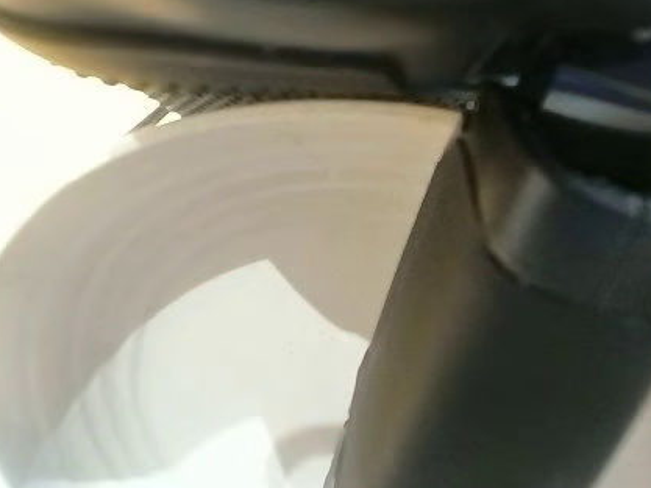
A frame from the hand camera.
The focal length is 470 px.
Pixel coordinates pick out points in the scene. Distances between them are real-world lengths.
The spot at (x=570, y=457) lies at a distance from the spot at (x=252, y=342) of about 9.1 cm.
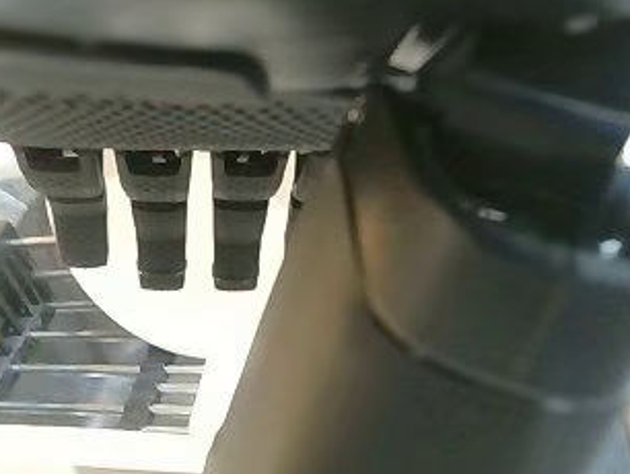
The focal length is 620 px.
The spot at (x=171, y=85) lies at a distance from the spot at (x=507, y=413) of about 4.7 cm.
